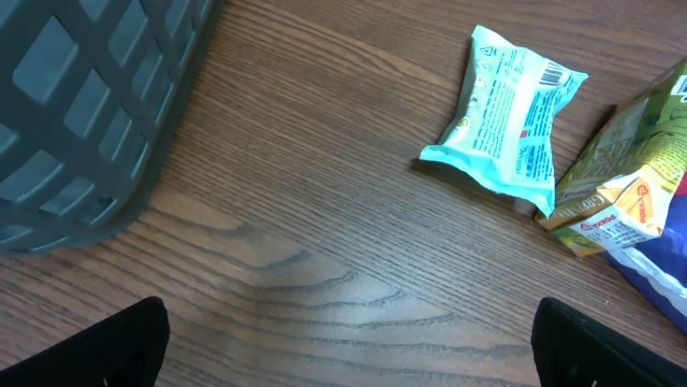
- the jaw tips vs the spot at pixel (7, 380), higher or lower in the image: higher
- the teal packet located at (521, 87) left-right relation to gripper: right
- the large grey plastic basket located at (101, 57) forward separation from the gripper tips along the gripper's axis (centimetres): 6
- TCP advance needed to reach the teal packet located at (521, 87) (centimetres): 17
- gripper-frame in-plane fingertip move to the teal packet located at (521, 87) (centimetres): right by 12, then up by 3
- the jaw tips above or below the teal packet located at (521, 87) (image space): below
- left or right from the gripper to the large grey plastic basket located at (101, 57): left
